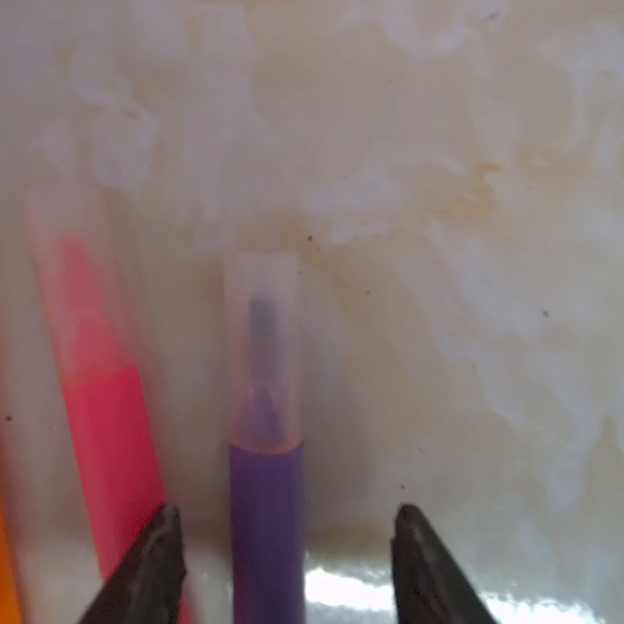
<question>A point one quarter of the way from the pink pen at <83, 302> toward the translucent pen cap at <260, 277> lies on which side of the pink pen at <83, 302>, right or left?
(A) right
(B) left</question>
<answer>A</answer>
<question>If a strip of tape covers one side edge of the picture far enough to hide the pink pen at <83, 302> but not the translucent pen cap at <260, 277>, which edge is it on: right or left?
(A) left
(B) right</question>
<answer>A</answer>
